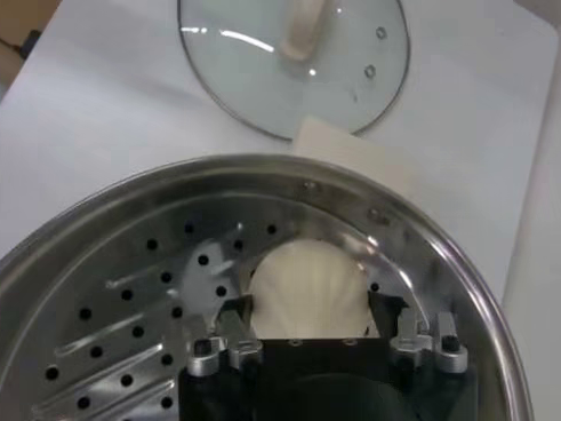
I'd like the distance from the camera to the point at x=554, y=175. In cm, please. 47.0cm
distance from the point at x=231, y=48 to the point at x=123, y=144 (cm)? 16.2cm
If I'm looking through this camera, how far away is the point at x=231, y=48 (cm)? 43.5cm
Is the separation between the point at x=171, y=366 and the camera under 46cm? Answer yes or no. Yes
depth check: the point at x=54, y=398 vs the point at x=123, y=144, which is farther The point at x=123, y=144
